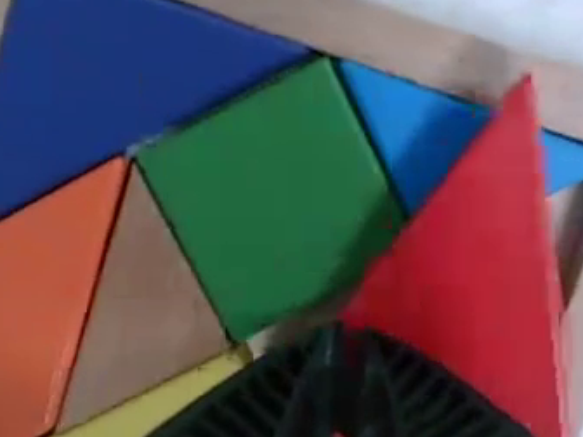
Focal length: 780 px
If the robot must leave behind whichever item appears nearer the top of the photo, which of the green square or the red triangle at 462,288 does it take? -> the red triangle
After rotating the image 180 degrees, does the red triangle at 462,288 appear to the left of the green square? -> yes
Suppose you tipped the photo onto its side so its top edge faced right. Which of the light blue triangle at 420,129 or the green square would sit nearer the left edge? -> the green square
If this photo were cut into a left photo and a right photo, which one, left or right, would the light blue triangle at 420,129 mostly be missing from? -> left
A hand reaching in from which edge of the photo is less likely to knock the red triangle at 462,288, right or left? -> left
If the photo were rotated 180 degrees, which side of the light blue triangle at 420,129 would the green square be on, right or left? -> right
